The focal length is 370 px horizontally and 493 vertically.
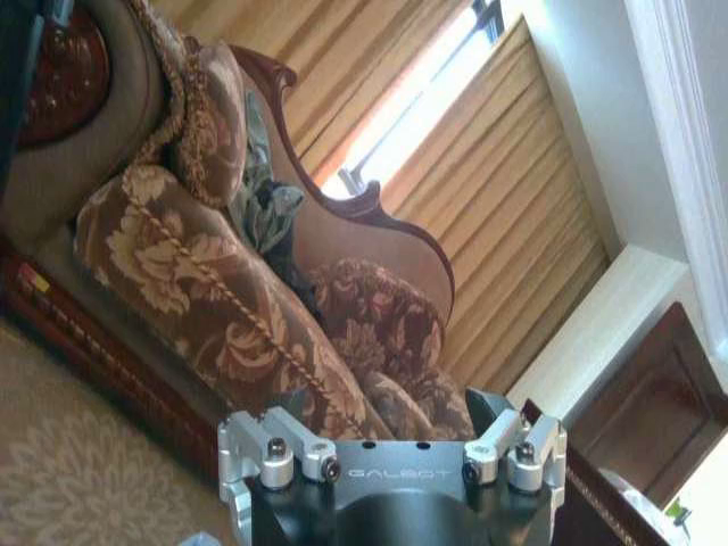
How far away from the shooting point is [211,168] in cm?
91.7

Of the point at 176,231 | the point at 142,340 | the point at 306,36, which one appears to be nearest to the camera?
the point at 176,231

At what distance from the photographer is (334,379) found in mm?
1068

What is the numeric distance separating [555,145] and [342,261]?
6.936ft

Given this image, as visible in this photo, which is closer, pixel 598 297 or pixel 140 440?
pixel 140 440

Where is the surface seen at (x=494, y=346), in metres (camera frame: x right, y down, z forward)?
(1.098, 0.460, 3.267)

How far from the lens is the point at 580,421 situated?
7.442 feet

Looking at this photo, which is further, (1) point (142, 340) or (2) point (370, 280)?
(2) point (370, 280)

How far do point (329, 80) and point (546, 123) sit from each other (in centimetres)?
171.4

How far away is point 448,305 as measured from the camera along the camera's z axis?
2283mm

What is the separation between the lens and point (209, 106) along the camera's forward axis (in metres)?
0.902

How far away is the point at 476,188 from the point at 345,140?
1068 mm

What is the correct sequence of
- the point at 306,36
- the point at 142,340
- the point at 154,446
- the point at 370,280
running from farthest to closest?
1. the point at 306,36
2. the point at 370,280
3. the point at 154,446
4. the point at 142,340

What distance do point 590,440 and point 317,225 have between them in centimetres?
195.3

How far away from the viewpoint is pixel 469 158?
2709 mm

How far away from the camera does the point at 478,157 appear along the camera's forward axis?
8.959ft

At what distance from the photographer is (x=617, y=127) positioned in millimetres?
2410

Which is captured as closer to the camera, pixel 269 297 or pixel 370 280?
pixel 269 297

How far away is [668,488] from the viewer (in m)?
2.511

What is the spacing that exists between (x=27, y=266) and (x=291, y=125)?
5.165ft

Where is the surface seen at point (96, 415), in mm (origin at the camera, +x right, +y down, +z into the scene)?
(-674, 257, 905)

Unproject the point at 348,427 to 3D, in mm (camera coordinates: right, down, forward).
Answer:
(-60, 321, 1054)

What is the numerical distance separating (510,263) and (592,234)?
820 mm
